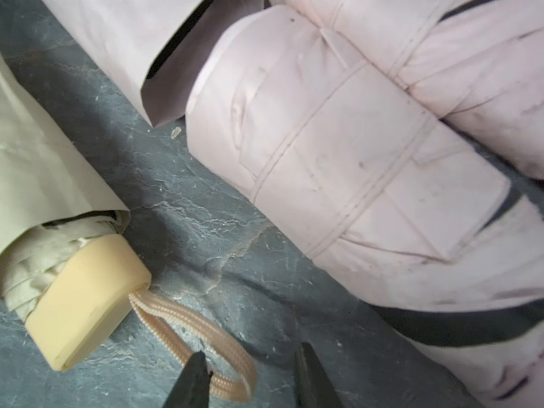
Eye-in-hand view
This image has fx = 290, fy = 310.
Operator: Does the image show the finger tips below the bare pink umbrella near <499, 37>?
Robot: Yes.
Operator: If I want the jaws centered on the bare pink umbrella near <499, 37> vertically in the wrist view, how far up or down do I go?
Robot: A correction of 9.2 cm up.
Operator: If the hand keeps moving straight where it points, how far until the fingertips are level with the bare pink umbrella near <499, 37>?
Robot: Close to 4.1 cm.
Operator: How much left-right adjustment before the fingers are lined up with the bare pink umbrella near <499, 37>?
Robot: It's 7.7 cm right.
